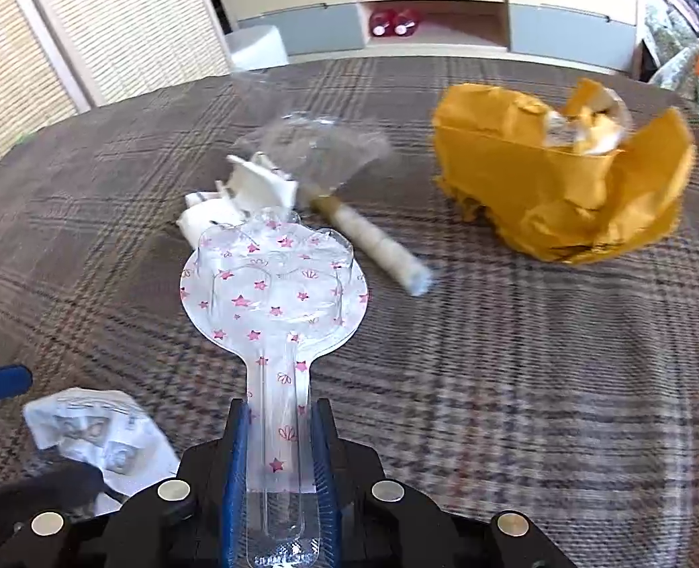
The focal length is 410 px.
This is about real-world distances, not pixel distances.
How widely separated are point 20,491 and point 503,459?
0.563 ft

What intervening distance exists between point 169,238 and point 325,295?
0.161m

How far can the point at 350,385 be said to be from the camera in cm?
16.9

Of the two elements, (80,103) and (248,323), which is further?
(80,103)

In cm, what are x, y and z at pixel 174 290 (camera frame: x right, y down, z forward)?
(-9.9, 0.3, 22.1)

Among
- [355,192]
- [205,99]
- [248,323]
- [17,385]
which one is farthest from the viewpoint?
[205,99]

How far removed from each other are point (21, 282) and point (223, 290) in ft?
0.822

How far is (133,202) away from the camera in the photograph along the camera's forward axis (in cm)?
29.3

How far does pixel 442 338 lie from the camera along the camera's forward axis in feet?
0.583

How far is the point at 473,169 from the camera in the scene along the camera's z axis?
0.172 meters

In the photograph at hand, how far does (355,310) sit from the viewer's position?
13.9cm

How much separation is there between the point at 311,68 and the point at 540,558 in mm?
457

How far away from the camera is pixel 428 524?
6.7cm

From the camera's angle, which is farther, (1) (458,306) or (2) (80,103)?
(2) (80,103)

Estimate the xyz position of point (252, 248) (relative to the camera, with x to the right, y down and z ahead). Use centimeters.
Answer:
(-3.5, -1.3, 14.9)

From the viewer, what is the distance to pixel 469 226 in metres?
0.220

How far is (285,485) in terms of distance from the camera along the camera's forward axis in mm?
104
